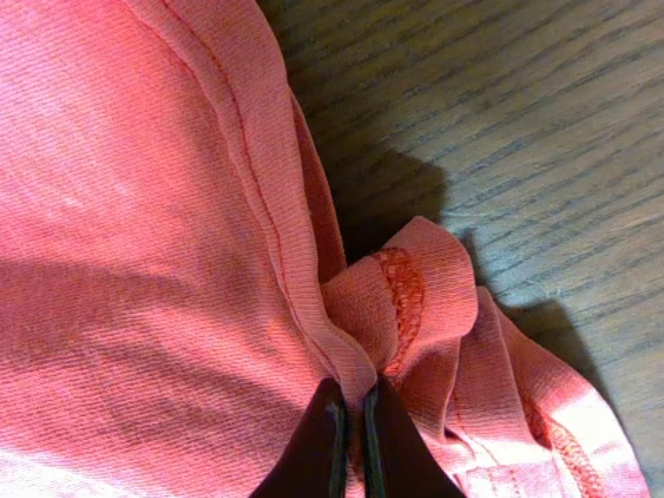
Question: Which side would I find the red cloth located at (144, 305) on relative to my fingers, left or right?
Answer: Aligning the TCP with the red cloth located at (144, 305) requires a shift to the left.

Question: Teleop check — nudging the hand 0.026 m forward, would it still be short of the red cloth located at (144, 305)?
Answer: No.

